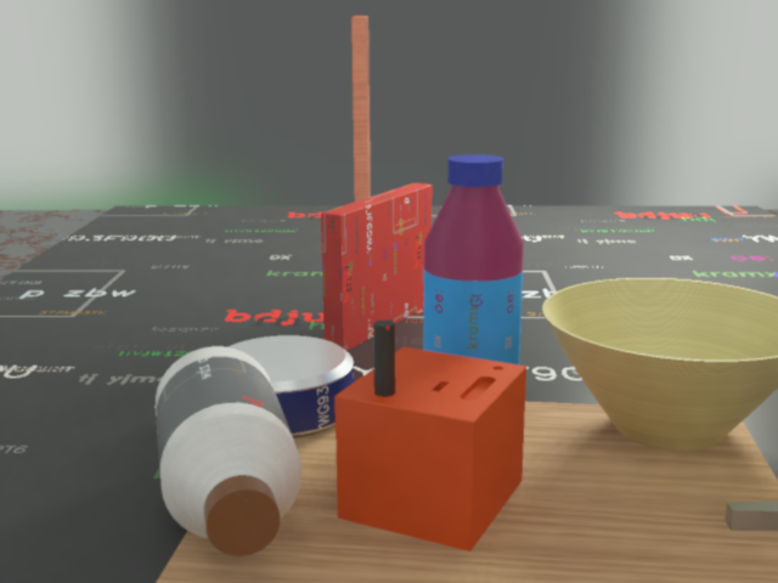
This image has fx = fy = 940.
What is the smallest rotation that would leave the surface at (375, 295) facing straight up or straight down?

90 deg.

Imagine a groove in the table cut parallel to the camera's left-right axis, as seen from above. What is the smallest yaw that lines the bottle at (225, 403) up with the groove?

75 deg.

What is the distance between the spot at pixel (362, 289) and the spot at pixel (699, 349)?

23.5 cm.

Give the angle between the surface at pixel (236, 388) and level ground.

12 deg.

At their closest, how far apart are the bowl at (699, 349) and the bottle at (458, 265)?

1.2 cm.

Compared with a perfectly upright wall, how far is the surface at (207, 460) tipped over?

43 deg.

